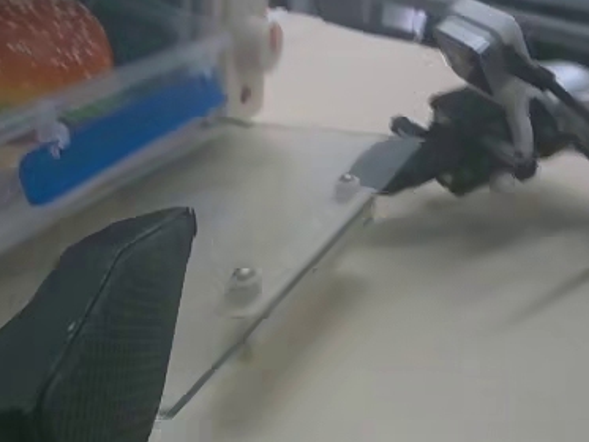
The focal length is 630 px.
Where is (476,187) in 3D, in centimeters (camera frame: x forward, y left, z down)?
(39.1, -11.7, -2.2)

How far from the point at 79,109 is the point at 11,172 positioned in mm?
38

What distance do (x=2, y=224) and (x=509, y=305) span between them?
241mm

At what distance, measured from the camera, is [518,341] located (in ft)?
0.976

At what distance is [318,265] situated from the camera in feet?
1.045

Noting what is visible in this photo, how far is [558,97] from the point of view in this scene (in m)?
0.351

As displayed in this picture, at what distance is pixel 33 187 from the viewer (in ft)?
0.850

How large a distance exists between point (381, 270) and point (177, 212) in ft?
0.788

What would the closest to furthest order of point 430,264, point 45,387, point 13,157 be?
point 45,387, point 13,157, point 430,264

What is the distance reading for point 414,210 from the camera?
38.4cm

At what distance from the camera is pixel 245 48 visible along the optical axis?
41.1cm

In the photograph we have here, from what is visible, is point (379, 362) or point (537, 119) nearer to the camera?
point (379, 362)

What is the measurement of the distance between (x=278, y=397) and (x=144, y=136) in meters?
0.138

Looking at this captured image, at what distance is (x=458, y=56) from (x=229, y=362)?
205mm

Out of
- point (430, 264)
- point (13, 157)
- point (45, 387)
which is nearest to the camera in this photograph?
point (45, 387)

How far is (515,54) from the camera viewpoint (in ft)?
1.080

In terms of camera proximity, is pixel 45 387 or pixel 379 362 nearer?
pixel 45 387

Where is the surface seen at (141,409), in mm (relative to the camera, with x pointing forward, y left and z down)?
(81, 19, 24)

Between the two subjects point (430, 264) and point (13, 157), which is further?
point (430, 264)

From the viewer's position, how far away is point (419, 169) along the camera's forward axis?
372mm

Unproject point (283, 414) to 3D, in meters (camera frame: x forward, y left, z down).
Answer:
(0.246, 0.004, 0.075)

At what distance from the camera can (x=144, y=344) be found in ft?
0.270

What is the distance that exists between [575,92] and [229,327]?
254 mm
